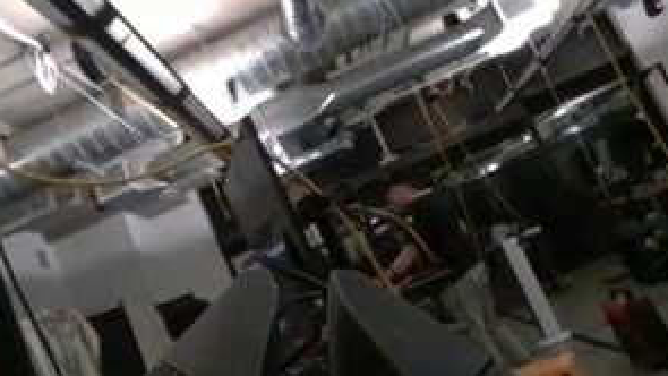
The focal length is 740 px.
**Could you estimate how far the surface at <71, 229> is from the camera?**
About 226.9 in.

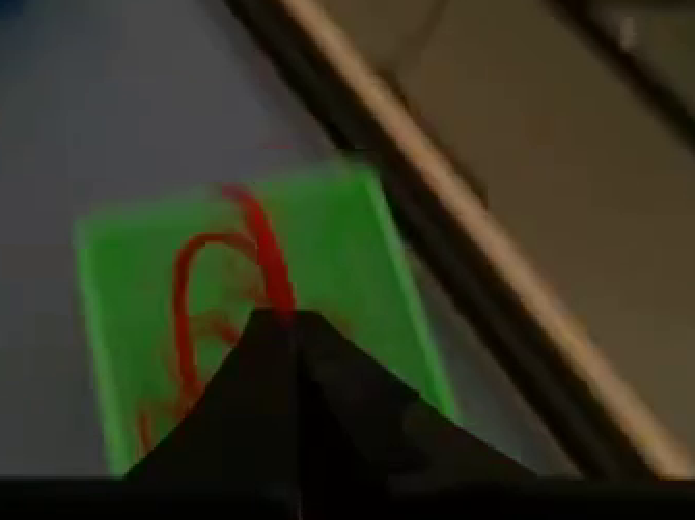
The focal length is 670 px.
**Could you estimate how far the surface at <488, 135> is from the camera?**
About 53.7 in.

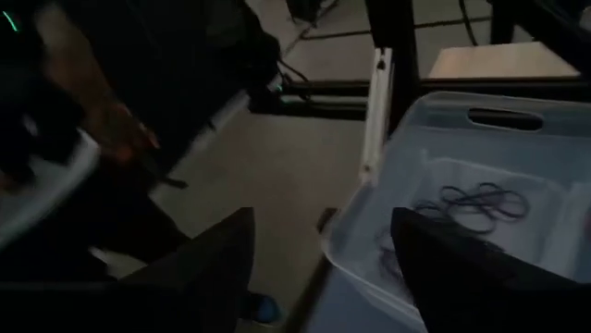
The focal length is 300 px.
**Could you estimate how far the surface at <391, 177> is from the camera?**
About 13.1 in.

